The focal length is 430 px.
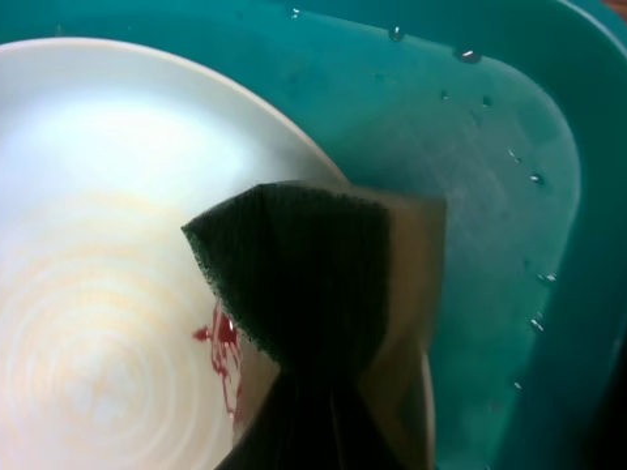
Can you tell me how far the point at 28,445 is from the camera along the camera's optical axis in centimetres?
13.1

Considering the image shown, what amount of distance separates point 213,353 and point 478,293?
0.250 feet

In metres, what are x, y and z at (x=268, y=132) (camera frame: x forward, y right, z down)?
(0.113, -0.012, -0.027)

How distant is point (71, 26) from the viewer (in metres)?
0.130

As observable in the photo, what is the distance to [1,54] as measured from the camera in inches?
4.52

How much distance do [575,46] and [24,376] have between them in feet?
0.595

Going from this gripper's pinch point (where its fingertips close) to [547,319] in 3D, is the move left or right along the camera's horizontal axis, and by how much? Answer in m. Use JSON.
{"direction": "right", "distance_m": 0.062}

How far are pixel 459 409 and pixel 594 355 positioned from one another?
37mm

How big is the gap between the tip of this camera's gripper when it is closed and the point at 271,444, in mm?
35

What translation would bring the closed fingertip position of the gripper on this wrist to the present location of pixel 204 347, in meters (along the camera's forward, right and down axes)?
(0.028, -0.031, -0.002)

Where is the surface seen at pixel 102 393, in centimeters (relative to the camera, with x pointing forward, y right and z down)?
(12.8, -6.4, 4.8)

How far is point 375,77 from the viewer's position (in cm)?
11.8

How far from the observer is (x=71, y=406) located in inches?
5.09

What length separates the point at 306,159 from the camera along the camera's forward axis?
0.363 ft

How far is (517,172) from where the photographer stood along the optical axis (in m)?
0.113

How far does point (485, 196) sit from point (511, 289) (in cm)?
2.6

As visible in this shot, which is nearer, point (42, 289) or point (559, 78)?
point (559, 78)

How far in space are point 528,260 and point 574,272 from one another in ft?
0.037

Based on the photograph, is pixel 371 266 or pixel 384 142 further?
pixel 384 142

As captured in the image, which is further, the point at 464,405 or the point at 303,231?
the point at 464,405

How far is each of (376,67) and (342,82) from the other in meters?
0.010

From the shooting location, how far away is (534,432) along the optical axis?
11.0 centimetres

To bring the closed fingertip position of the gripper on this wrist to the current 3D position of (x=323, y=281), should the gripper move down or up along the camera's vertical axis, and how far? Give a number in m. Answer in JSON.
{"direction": "up", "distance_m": 0.025}

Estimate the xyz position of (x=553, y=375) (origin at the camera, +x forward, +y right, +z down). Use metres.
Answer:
(0.110, 0.062, 0.036)

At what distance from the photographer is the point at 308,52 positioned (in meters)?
0.120
